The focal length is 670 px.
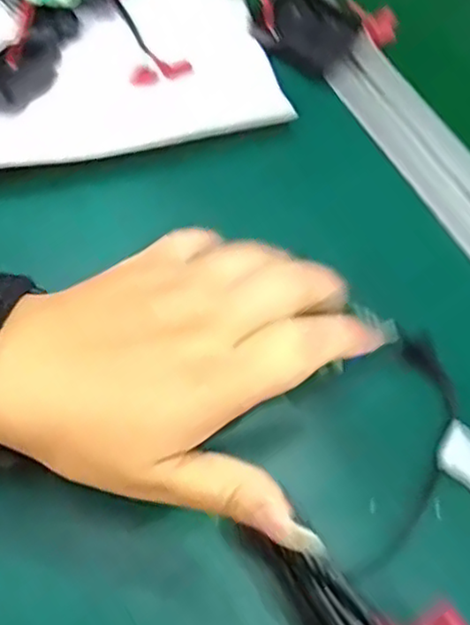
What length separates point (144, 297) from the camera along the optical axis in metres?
0.238

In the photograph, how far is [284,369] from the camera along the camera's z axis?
0.231m

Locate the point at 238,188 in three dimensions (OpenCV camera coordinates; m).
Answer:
(0.002, -0.069, 0.370)

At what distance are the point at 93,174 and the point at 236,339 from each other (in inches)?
6.43

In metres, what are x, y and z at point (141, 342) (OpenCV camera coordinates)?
(-0.032, 0.010, 0.229)

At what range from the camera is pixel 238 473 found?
9.08 inches

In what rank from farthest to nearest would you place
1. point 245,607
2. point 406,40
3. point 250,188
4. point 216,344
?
point 406,40 > point 250,188 > point 245,607 > point 216,344

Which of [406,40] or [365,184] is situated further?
[406,40]

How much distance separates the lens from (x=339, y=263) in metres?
0.393

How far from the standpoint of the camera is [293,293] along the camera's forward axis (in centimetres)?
24.3

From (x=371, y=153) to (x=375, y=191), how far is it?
0.021 m

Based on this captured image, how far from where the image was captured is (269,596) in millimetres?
310

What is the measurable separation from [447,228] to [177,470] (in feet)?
0.754

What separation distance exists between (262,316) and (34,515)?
0.152m

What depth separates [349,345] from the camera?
24.1 cm

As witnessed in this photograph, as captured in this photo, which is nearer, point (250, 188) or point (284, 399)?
point (284, 399)

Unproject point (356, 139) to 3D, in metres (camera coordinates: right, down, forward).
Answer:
(0.065, -0.095, 0.370)

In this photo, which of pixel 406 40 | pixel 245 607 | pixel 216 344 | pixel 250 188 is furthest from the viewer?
pixel 406 40

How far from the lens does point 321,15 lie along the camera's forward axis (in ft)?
1.289

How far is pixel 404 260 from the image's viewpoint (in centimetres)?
39.1

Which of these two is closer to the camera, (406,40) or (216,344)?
(216,344)

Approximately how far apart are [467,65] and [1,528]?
3.798 feet

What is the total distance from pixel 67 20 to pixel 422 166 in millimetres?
227
